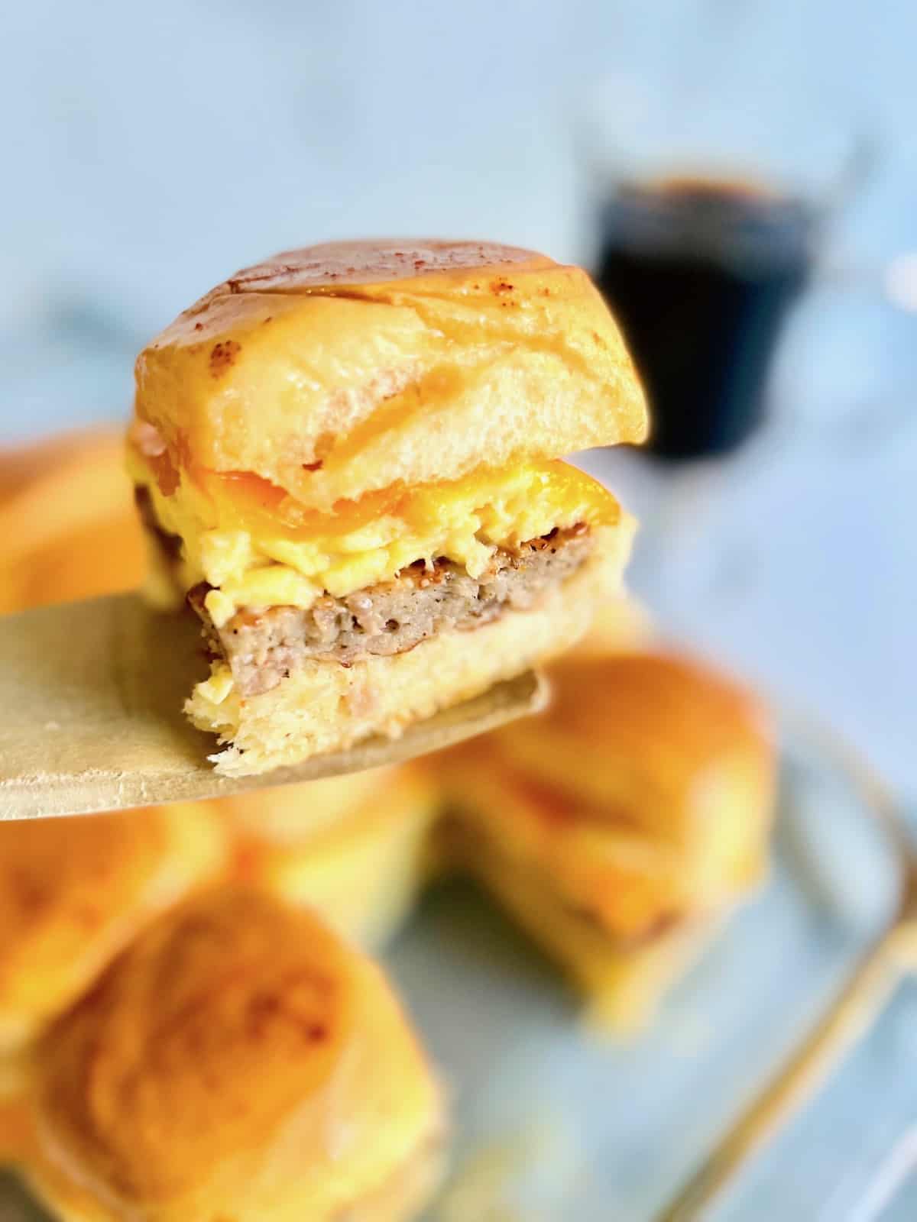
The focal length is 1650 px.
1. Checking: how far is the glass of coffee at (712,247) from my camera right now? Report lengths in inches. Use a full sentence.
The glass of coffee at (712,247) lies at roughly 16 inches from the camera.
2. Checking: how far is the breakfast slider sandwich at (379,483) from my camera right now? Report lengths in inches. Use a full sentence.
The breakfast slider sandwich at (379,483) lies at roughly 8 inches from the camera.
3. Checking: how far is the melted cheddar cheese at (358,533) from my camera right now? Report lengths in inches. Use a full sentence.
The melted cheddar cheese at (358,533) lies at roughly 8 inches from the camera.
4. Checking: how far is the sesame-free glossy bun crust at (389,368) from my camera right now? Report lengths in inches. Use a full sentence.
The sesame-free glossy bun crust at (389,368) lies at roughly 8 inches from the camera.
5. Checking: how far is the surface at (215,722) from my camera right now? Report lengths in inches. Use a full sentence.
The surface at (215,722) lies at roughly 8 inches from the camera.
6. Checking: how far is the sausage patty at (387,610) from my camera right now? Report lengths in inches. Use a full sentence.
The sausage patty at (387,610) lies at roughly 8 inches from the camera.
